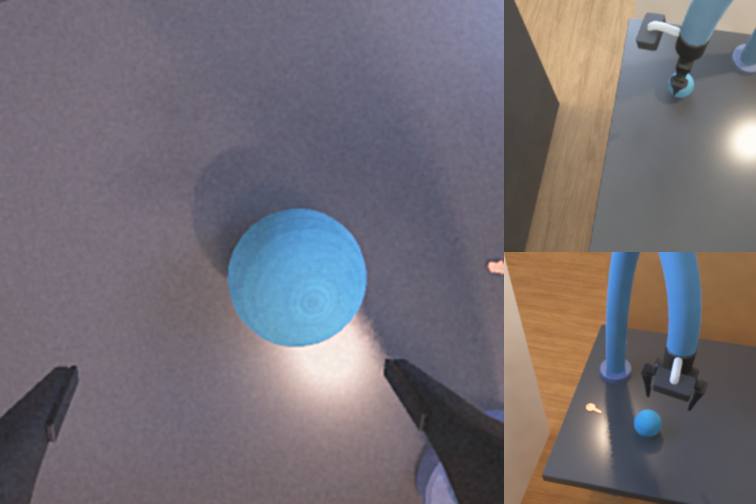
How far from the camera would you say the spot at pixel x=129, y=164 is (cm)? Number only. 27.0
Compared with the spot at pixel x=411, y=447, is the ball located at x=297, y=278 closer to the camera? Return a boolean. True
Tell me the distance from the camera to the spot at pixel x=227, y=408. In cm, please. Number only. 31.6
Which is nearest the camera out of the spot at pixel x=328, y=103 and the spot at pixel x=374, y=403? spot at pixel x=328, y=103
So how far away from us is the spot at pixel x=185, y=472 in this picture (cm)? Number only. 32.5
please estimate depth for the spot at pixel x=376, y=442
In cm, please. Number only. 33.9
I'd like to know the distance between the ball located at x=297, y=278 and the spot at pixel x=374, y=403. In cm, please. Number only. 14.3
